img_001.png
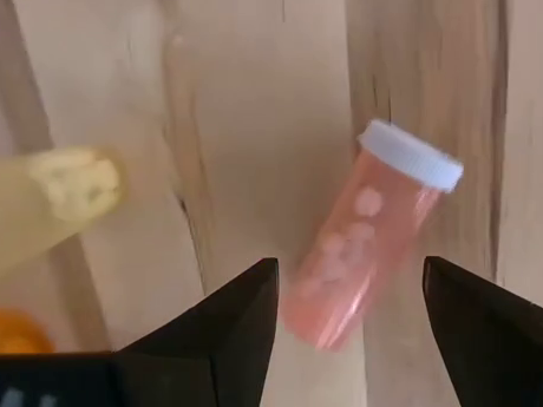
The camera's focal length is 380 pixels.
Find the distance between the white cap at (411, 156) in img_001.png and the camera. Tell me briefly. 9.8 cm from the camera.
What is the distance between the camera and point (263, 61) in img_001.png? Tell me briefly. Around 10.9 cm.
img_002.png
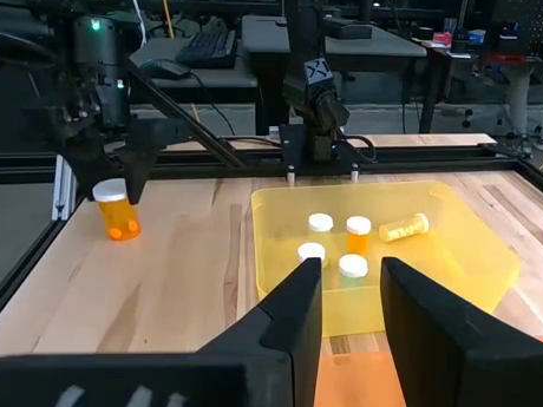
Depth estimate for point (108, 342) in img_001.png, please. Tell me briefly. Its depth is about 14.4 cm.
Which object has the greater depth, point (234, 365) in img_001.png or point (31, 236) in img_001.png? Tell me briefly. Point (31, 236) in img_001.png is farther.
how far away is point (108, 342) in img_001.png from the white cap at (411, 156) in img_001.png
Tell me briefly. My estimate is 12.3 cm.
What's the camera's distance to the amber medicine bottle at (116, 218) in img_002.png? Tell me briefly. It's about 48.1 cm away.
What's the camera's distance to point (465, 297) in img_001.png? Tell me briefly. Approximately 7.5 cm.
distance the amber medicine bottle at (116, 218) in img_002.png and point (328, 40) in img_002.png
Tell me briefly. 78.5 cm
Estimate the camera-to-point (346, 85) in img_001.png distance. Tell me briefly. Roughly 10.7 cm from the viewpoint.
